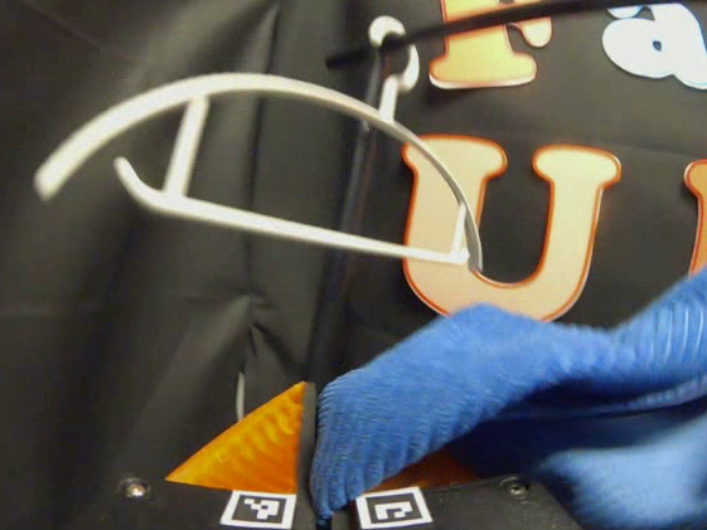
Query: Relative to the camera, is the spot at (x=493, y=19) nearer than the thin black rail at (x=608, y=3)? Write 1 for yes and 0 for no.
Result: 0
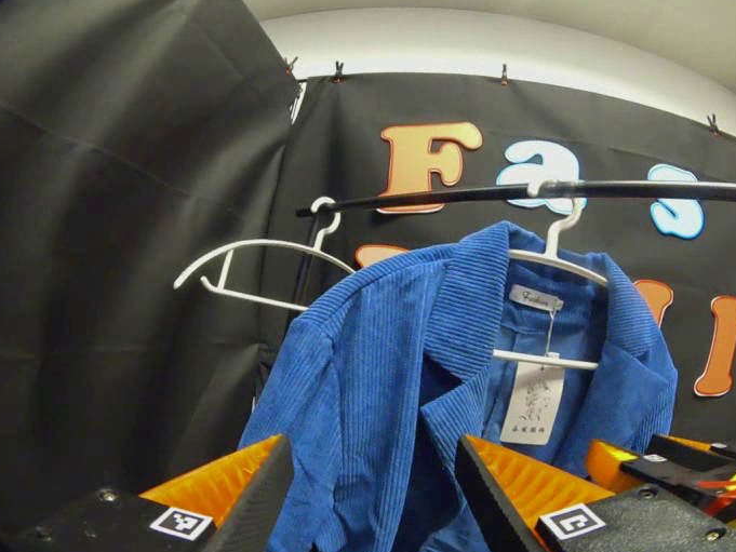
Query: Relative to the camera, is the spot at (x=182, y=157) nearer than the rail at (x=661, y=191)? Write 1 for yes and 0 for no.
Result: 0
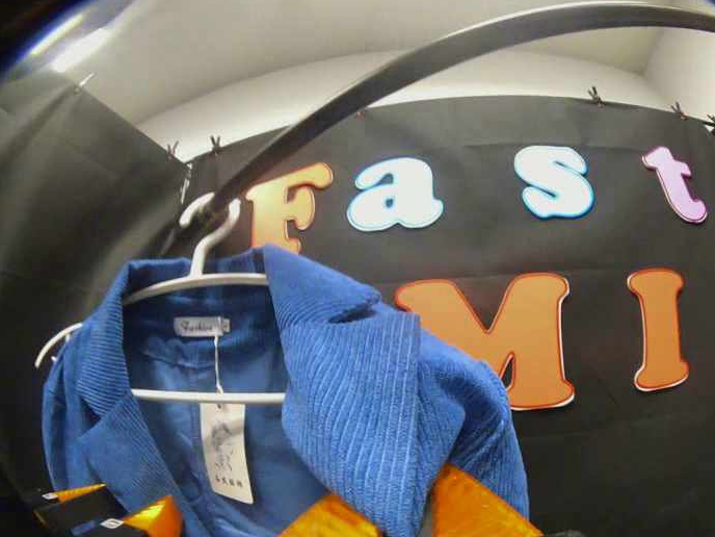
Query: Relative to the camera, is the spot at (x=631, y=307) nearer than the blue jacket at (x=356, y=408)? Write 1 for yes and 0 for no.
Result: 0
